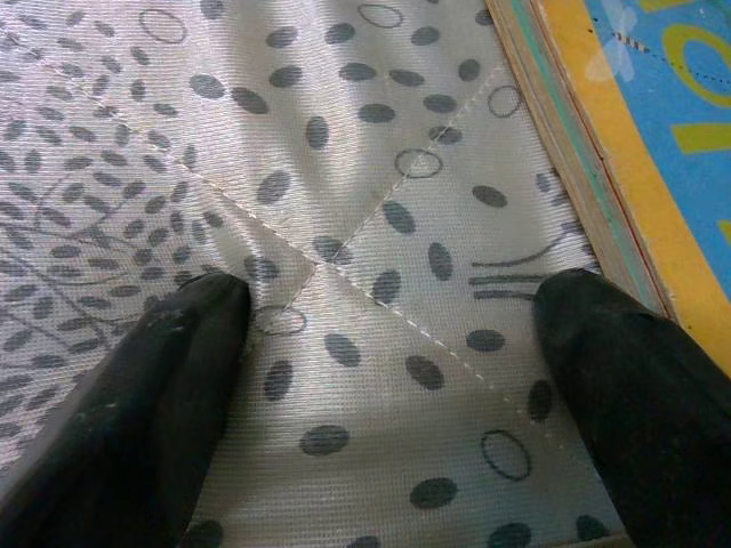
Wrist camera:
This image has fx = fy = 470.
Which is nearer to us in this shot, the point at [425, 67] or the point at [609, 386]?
The point at [609, 386]
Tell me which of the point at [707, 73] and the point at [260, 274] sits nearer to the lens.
The point at [260, 274]
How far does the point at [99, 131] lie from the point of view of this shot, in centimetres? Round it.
Roughly 11 cm
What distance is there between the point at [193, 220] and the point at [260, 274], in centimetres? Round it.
Roughly 2 cm
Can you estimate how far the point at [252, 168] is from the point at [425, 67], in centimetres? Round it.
Roughly 5 cm
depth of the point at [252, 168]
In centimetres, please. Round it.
Roughly 10 cm
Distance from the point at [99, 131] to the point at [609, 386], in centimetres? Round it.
Roughly 12 cm
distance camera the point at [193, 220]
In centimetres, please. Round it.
Roughly 10 cm
